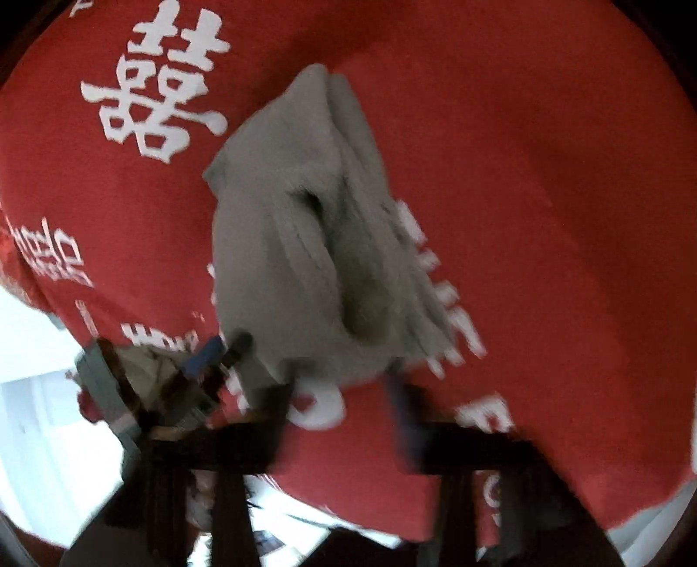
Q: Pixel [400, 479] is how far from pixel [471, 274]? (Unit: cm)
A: distance from pixel [471, 274] to pixel [400, 479] is roughly 16.8 centimeters
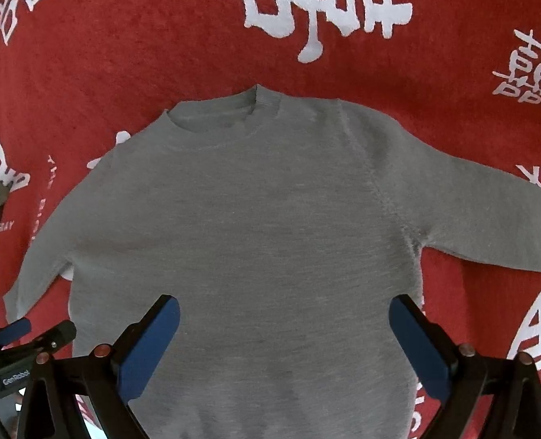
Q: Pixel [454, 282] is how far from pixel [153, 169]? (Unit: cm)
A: distance from pixel [153, 169] to pixel [454, 282] is roughly 39.5 centimeters
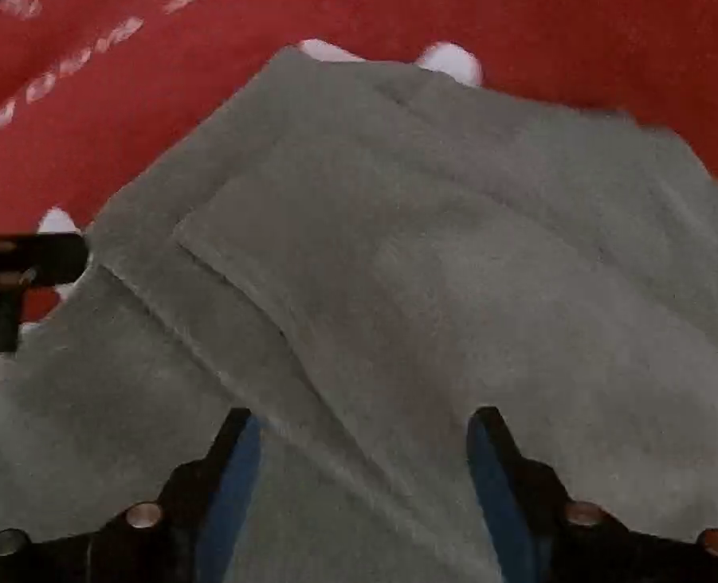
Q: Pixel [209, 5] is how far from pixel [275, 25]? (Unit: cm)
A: distance from pixel [275, 25] to pixel [209, 5] is roughly 9.7 centimeters
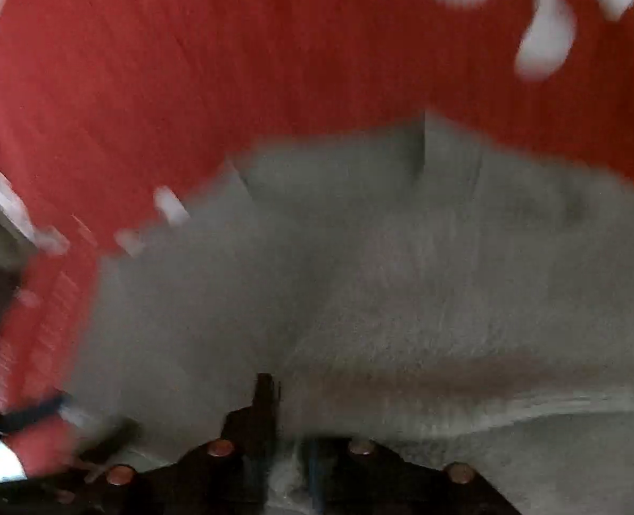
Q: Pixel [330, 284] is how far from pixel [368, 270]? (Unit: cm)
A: distance from pixel [368, 270] to pixel [330, 284] is roughly 2.3 centimeters
